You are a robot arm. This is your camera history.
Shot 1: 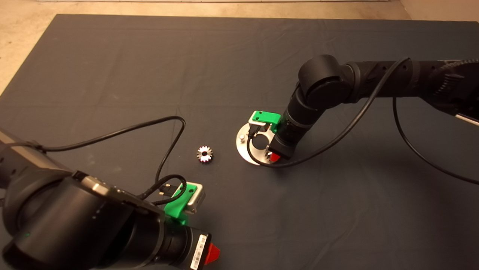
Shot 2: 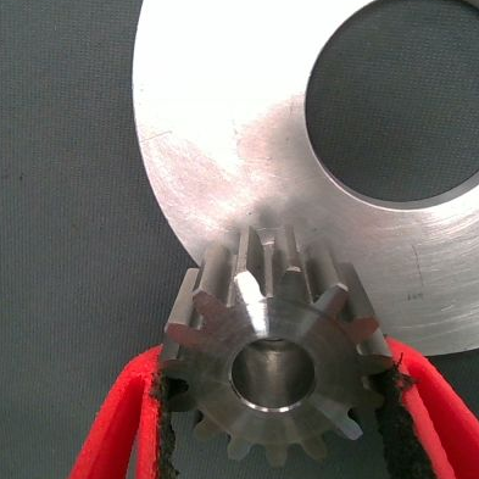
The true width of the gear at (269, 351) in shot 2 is 40 millimetres.
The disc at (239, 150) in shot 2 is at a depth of 117 millimetres.
